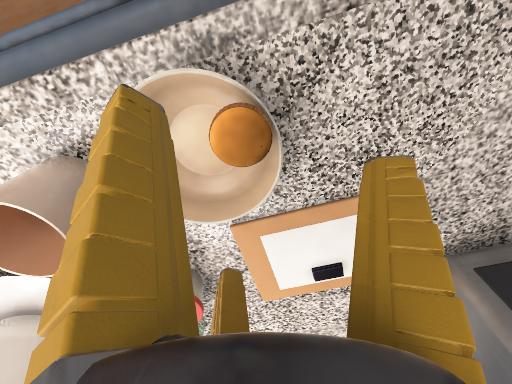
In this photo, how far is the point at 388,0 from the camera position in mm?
223

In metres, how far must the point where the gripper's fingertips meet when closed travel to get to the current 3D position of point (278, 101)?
0.171

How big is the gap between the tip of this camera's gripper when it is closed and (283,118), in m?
0.172

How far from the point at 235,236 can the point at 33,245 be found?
247 mm

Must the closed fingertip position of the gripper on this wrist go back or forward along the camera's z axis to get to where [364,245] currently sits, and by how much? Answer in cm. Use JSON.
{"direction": "back", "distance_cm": 5.6}

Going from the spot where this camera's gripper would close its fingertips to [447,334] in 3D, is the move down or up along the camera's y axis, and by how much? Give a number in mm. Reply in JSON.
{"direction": "down", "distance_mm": 29}

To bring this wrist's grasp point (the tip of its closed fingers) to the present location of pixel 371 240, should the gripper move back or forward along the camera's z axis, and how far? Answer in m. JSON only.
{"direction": "back", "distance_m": 0.056}

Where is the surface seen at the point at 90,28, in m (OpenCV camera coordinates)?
(-0.192, -0.189, 0.280)

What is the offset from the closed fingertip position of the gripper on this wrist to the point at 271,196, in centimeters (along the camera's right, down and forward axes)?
(2.3, 0.4, 20.4)

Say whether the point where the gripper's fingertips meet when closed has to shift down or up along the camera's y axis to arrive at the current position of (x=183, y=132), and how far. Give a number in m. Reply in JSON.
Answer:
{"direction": "up", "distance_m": 0.071}

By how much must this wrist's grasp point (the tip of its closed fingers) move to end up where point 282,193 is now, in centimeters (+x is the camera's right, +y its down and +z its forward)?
(3.8, 0.0, 20.2)

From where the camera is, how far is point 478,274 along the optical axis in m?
0.361

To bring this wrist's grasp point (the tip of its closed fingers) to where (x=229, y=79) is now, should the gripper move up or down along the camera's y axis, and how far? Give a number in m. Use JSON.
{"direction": "up", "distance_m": 0.098}

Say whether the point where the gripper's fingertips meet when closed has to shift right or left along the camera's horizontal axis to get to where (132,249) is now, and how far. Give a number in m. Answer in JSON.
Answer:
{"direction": "left", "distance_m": 0.025}

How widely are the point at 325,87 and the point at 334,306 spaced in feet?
1.393

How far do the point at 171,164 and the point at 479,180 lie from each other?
419mm

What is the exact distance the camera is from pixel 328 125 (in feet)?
0.938

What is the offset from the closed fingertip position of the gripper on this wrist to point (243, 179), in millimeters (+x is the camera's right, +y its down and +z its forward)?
(-15, -18, 169)

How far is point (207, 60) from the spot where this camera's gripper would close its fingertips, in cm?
18.2

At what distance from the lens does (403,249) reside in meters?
0.073
